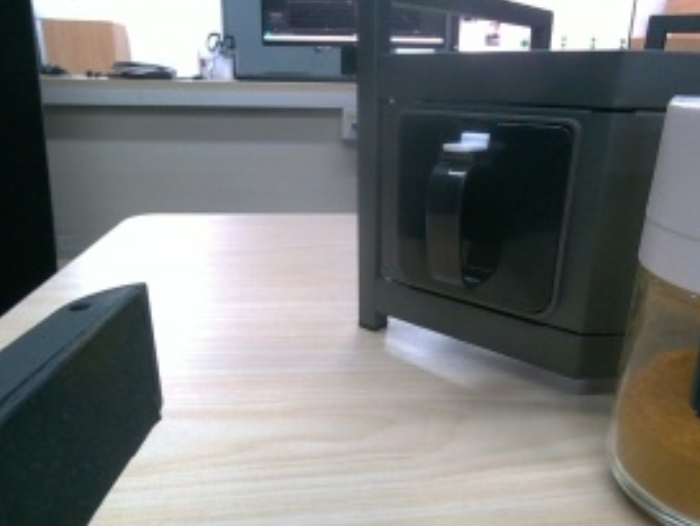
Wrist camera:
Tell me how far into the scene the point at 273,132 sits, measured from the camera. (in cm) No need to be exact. about 160 cm
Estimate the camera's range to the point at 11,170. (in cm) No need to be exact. about 114 cm
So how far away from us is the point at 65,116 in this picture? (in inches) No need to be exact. about 60 in
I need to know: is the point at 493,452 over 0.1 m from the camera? yes
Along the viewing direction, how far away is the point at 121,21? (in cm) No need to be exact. about 351 cm
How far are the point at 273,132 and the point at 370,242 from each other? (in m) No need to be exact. about 1.40 m
